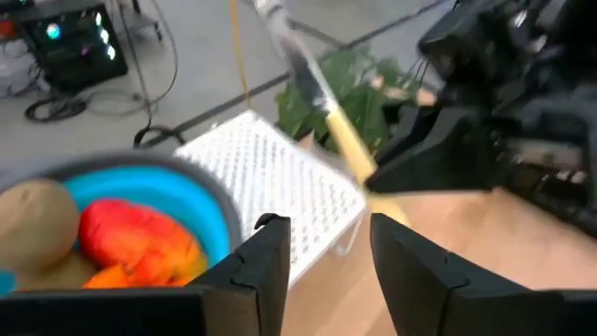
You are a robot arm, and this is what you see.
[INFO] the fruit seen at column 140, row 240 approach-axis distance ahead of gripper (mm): 100
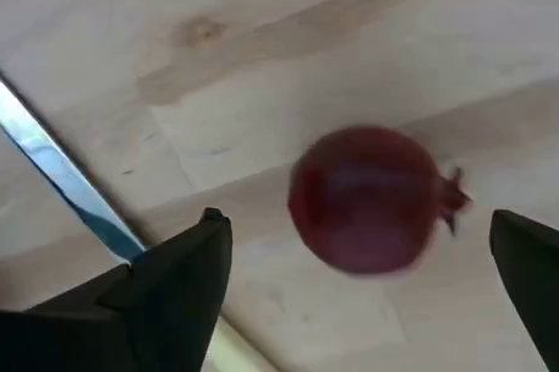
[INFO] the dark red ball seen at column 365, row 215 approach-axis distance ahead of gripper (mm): 7
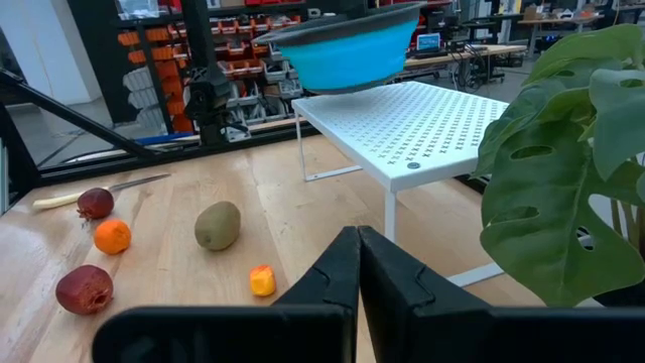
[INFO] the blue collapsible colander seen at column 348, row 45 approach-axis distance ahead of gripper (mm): 262
